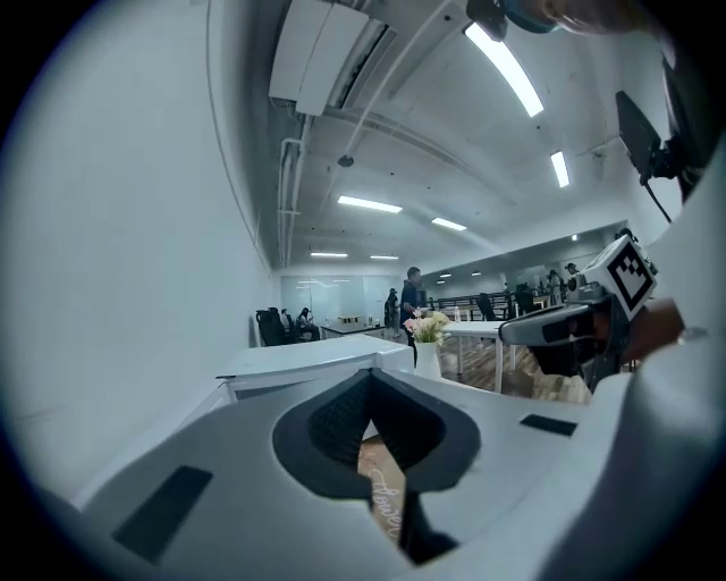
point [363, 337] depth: 24.2 in
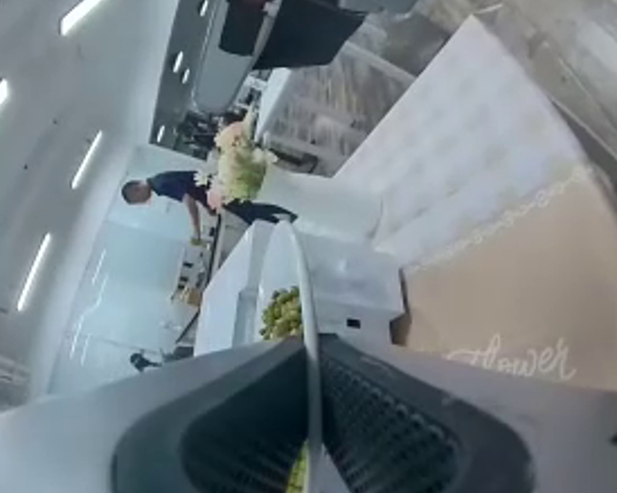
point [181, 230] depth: 214.4 in
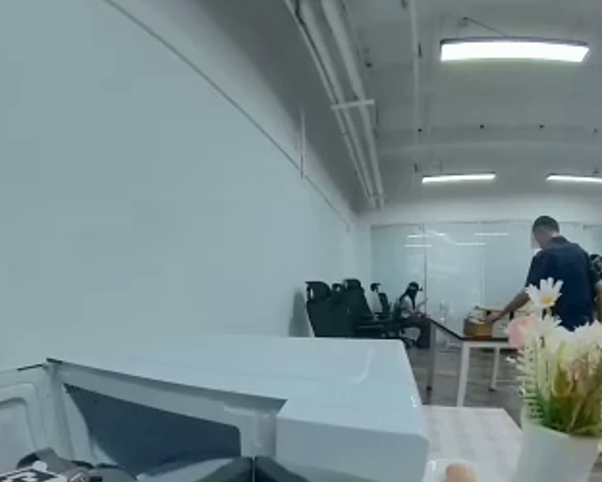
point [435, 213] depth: 199.8 in
